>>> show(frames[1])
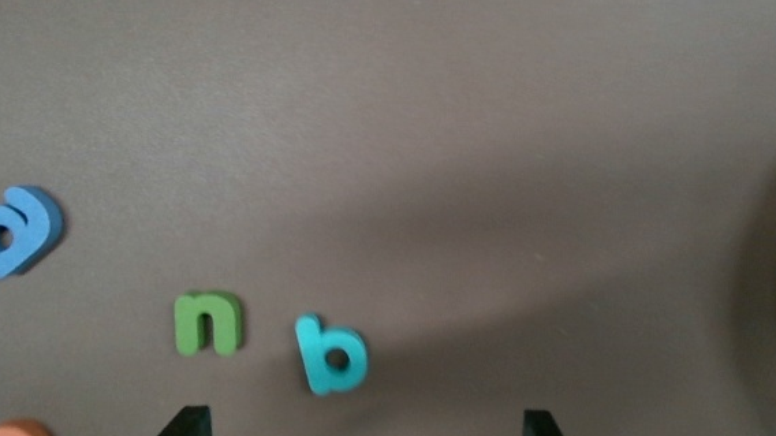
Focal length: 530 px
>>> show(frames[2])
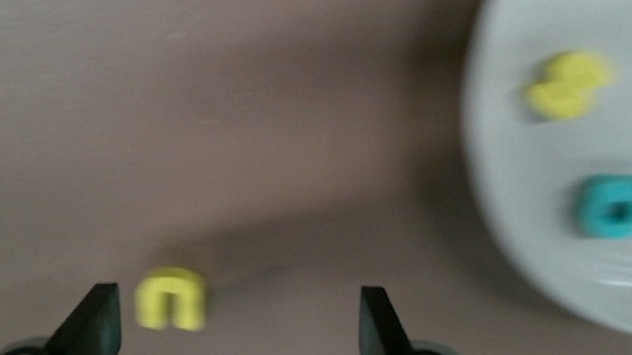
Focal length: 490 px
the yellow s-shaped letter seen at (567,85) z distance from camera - 0.174 m
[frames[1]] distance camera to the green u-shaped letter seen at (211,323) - 0.210 m
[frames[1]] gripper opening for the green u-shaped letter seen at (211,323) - 0.026 m
